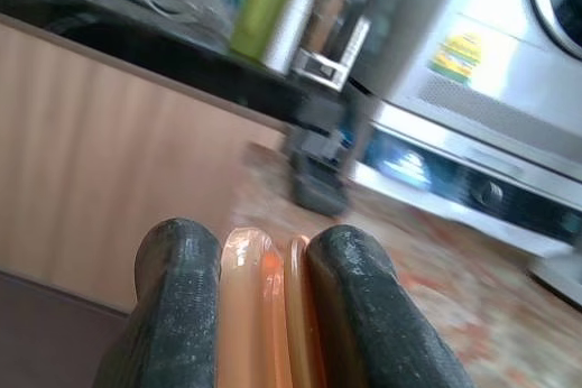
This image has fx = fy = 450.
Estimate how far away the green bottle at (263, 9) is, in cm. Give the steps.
Actual span ≈ 7.6 cm
Endpoints: (245, 2), (278, 15)
Span in pixels = √((278 − 245)² + (15 − 2)²) = 35 px
Distance = focal length × actual span ÷ span in pixels = 450 × 7.6 ÷ 35 = 97.7 cm
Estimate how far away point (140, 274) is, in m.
0.095
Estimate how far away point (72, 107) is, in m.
1.039
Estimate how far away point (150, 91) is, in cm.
102.0
